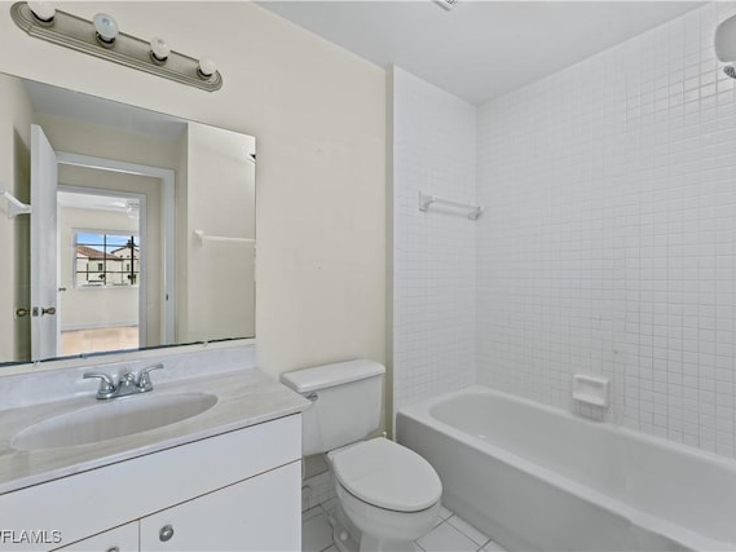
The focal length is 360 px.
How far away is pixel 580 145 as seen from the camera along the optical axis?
198 cm

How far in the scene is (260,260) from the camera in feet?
5.54

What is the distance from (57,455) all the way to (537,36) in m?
2.42

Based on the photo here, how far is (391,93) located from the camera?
2103 mm

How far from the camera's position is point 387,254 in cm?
213

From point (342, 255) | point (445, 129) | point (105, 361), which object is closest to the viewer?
point (105, 361)

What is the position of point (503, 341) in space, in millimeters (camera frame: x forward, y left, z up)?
(2348, -900, -434)

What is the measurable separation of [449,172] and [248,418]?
191 cm

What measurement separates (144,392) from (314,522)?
3.51ft

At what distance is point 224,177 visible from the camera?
5.26ft

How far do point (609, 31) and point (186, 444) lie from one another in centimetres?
245

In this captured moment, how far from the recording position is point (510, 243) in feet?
7.61

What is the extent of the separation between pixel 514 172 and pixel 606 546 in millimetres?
1946

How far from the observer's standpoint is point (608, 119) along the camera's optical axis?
1860mm

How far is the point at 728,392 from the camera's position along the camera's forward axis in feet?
4.84

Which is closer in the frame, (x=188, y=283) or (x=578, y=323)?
(x=188, y=283)

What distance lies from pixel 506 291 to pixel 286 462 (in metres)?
1.73

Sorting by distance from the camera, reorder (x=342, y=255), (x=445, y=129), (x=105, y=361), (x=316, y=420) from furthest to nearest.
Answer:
1. (x=445, y=129)
2. (x=342, y=255)
3. (x=316, y=420)
4. (x=105, y=361)

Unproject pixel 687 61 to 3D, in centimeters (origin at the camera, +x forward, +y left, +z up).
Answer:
(159, -146, 98)

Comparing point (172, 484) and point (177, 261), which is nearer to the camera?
point (172, 484)

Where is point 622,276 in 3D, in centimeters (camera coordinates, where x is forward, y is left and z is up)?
(180, -131, 0)

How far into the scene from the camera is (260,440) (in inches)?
43.7

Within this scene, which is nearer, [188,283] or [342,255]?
[188,283]
